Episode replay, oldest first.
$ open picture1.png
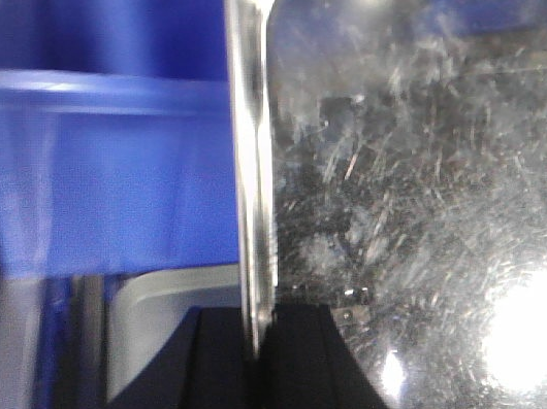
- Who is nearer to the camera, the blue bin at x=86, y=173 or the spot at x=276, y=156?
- The spot at x=276, y=156
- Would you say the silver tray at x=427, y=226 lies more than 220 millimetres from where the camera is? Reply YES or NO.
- NO
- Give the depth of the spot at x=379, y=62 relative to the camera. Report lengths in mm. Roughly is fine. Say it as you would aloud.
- One hundred twenty-nine millimetres
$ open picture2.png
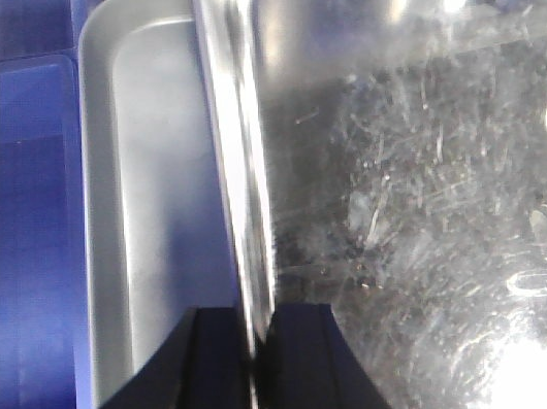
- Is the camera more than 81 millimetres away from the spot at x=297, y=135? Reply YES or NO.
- YES
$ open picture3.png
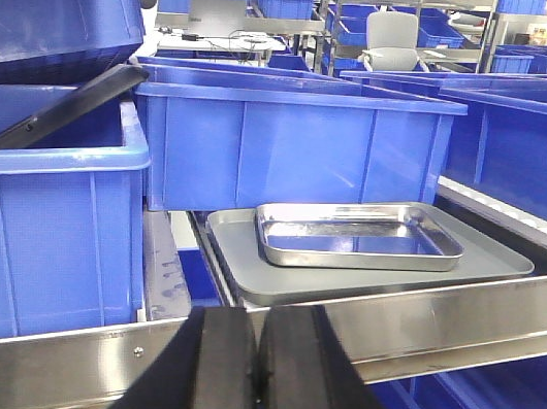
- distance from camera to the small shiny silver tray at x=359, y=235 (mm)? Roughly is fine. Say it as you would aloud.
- Seven hundred five millimetres
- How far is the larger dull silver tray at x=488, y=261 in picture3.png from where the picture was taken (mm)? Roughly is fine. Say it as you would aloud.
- Six hundred thirty-one millimetres
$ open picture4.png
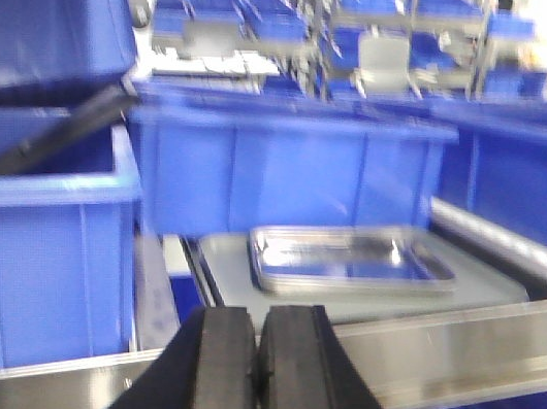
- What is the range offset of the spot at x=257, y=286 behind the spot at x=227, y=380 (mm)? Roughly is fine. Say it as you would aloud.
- Five hundred fifteen millimetres
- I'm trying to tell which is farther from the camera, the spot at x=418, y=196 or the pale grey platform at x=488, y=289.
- The spot at x=418, y=196
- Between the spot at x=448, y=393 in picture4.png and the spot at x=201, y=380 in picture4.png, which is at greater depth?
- The spot at x=448, y=393 in picture4.png
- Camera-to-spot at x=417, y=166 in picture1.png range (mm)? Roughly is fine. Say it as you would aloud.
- One hundred thirty-eight millimetres
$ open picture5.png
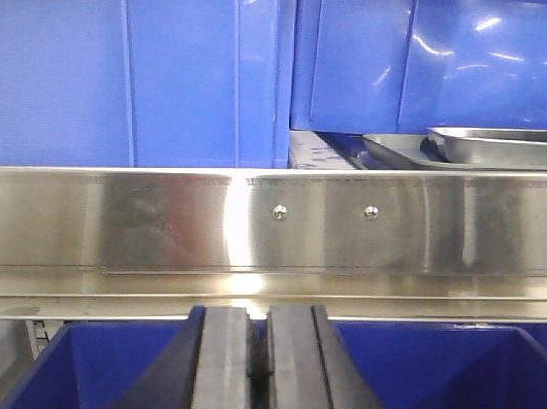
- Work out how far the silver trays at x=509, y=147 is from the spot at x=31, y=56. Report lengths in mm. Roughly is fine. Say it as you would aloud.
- Three hundred fifty-five millimetres
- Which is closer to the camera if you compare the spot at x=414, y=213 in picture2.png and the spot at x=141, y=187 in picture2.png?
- The spot at x=414, y=213 in picture2.png
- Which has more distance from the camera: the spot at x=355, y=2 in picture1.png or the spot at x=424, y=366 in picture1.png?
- The spot at x=424, y=366 in picture1.png
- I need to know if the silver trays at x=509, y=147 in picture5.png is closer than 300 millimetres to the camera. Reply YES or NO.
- NO
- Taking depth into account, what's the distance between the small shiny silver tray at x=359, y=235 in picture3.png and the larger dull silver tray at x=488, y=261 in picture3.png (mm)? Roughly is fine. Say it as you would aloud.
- One hundred sixty millimetres
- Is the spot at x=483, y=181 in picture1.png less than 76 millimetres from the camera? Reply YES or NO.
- NO
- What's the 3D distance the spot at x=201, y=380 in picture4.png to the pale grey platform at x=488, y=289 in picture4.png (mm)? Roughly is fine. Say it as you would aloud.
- Six hundred three millimetres
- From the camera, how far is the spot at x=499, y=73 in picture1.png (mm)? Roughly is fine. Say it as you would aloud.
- One hundred thirty-six millimetres
